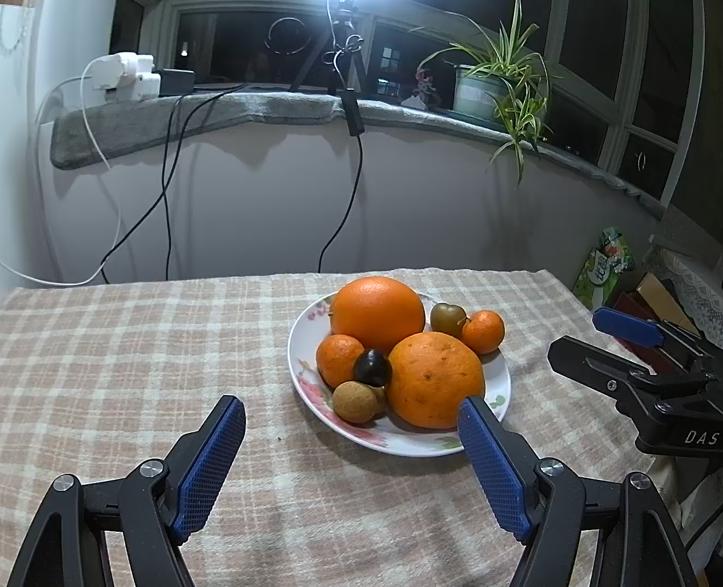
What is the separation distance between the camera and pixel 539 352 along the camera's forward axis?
33.1cm

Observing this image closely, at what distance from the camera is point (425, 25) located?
0.947m

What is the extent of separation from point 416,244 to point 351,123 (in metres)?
0.256

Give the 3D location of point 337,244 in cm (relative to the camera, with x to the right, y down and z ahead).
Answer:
(-4.0, -8.1, 55.0)

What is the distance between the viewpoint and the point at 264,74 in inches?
38.58

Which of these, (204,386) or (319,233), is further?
(319,233)

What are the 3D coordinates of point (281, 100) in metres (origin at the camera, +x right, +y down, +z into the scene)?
(-0.103, -0.258, 0.386)

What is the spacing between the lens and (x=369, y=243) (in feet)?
1.860

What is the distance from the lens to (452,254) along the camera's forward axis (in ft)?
2.071

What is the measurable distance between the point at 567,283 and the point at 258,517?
918 mm

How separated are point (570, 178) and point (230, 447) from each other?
2.546 ft

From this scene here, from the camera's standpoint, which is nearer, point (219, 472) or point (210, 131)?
point (219, 472)

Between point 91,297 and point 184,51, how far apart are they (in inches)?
41.51

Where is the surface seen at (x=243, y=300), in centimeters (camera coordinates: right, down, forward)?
(-11.8, 0.6, 32.4)

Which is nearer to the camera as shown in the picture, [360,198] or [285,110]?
[285,110]

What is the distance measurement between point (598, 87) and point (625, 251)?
4.129ft

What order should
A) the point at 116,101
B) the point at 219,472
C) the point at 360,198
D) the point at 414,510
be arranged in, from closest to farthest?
the point at 219,472, the point at 414,510, the point at 116,101, the point at 360,198

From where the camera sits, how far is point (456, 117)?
0.555 metres

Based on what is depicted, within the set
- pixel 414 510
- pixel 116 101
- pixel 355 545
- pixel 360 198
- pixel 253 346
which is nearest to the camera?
pixel 355 545

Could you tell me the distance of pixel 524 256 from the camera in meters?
0.698

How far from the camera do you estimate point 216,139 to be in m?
0.393

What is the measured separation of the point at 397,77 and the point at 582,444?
1236mm

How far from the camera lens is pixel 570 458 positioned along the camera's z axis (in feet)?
0.712
